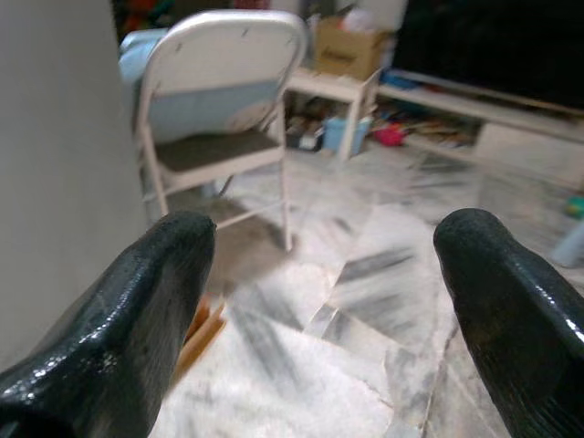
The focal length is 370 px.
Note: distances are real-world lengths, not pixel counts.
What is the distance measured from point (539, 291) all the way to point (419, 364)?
1033 millimetres

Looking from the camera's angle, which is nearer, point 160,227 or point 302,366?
point 160,227

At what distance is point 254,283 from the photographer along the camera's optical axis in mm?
1159

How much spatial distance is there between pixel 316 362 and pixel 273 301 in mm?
227

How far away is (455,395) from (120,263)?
1052mm

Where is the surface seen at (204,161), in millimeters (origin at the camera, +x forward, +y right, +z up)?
(957, -226, 143)

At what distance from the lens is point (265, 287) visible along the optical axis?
3.758ft

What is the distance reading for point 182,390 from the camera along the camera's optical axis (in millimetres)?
863

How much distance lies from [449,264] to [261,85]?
978mm

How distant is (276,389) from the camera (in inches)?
34.91

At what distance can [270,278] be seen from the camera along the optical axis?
1.18 m

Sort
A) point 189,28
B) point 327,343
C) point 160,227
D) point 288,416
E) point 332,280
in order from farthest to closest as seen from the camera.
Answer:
point 332,280 > point 327,343 > point 288,416 > point 189,28 > point 160,227

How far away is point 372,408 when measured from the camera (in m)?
0.87

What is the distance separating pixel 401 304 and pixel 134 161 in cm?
86.8

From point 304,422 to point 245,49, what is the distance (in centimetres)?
85.9

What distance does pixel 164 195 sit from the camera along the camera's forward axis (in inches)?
36.00

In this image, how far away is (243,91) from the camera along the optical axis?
97.2cm

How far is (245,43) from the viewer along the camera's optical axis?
2.739 ft

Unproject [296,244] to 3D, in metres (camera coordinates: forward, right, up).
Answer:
(1.335, 0.014, -0.099)

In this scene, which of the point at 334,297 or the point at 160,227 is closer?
the point at 160,227

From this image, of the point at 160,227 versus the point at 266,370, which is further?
the point at 266,370

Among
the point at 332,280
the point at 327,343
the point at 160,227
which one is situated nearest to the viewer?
the point at 160,227

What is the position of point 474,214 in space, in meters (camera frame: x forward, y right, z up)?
(0.096, 0.047, 0.000)
